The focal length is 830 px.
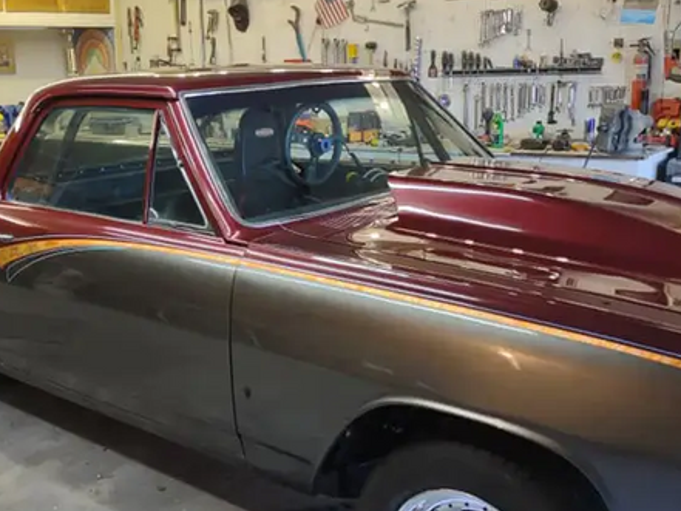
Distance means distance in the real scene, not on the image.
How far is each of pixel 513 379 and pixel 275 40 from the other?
6405 mm

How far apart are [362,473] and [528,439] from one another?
2.26 feet

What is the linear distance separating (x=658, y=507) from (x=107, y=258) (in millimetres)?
1765

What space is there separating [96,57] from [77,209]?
21.5ft

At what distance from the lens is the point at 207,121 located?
2703 mm

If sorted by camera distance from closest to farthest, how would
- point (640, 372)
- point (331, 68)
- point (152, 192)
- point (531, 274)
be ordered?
point (640, 372) → point (531, 274) → point (152, 192) → point (331, 68)

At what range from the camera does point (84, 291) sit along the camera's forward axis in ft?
9.08

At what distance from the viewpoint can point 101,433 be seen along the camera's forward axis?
3.66m

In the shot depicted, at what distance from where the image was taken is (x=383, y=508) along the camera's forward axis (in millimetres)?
2220

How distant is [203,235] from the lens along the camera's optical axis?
8.24 ft

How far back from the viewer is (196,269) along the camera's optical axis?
8.08ft

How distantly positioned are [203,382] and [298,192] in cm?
75

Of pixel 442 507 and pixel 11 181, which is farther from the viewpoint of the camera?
pixel 11 181

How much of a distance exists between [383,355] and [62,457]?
1.98 meters

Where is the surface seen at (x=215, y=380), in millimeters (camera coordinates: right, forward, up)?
(-376, 2454, -376)

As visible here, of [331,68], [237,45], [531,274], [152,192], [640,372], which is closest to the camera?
[640,372]

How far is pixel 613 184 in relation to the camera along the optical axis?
2.73 meters

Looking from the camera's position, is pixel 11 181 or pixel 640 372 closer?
pixel 640 372

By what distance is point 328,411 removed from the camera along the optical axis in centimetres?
222

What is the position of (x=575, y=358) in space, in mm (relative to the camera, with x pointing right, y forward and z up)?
(495, 1826, -221)

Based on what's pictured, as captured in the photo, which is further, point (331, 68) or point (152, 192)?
point (331, 68)

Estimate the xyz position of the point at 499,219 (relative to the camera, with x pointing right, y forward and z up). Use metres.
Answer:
(0.45, 2.43, 0.10)

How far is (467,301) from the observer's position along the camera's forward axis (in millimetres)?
1985
